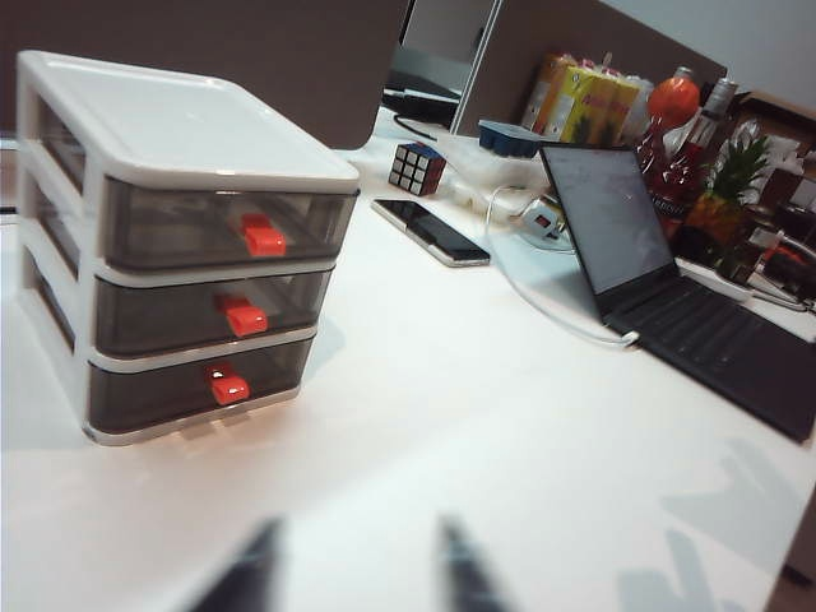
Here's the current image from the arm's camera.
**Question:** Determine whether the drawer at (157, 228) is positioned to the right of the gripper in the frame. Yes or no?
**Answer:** No

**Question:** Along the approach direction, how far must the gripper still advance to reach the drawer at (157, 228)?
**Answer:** 7.0 inches

